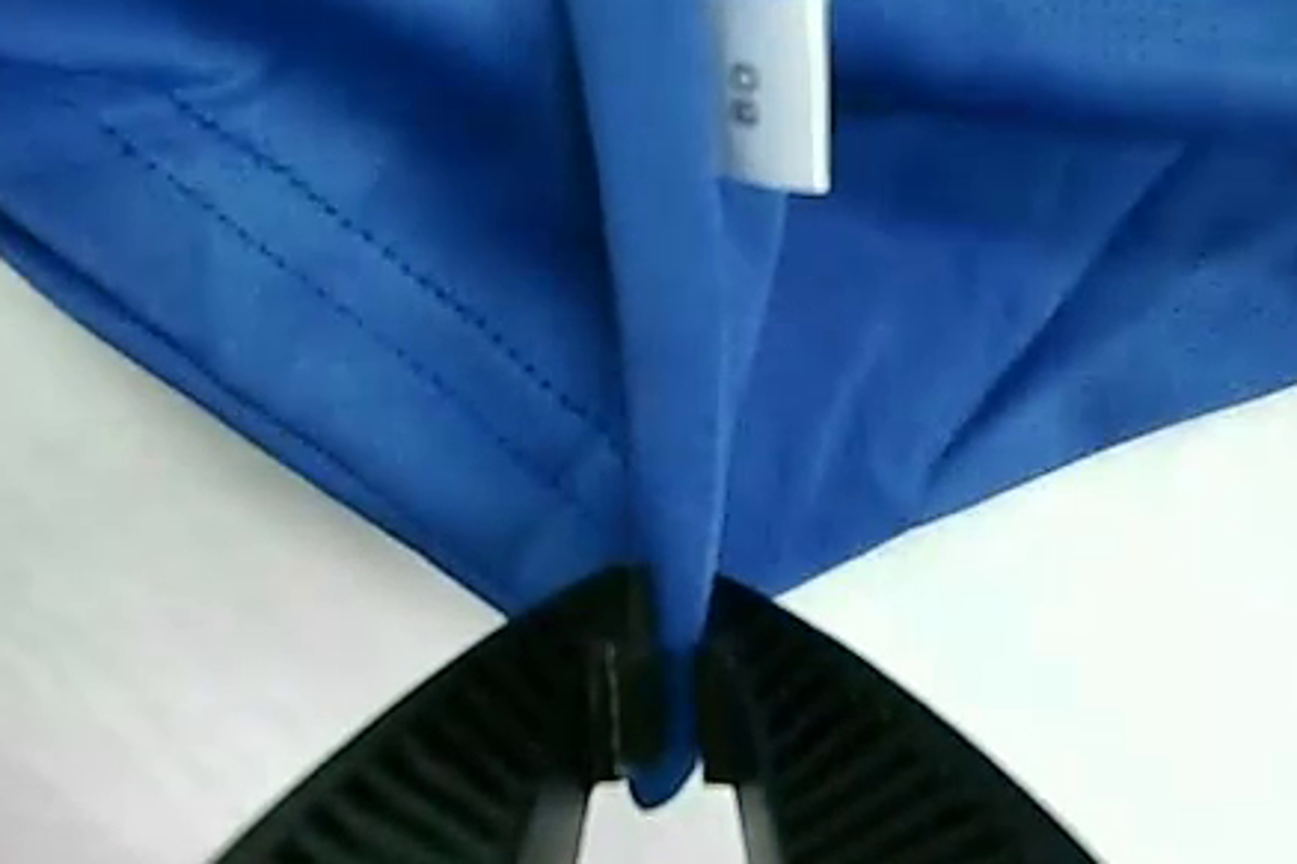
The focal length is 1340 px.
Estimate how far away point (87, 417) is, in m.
0.17
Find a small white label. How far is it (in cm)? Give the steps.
Pixel: (773, 87)
Edges: (722, 90), (829, 90)
Size in the image = 829 - 722 = 107 px
True size: about 1.1 cm
Depth = focal length * true size / size in the image = 1340 * 1.1 / 107 = 13.8 cm
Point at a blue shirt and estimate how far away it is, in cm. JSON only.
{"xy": [980, 271], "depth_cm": 15.7}
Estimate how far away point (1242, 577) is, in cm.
17.8
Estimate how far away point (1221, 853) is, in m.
0.19
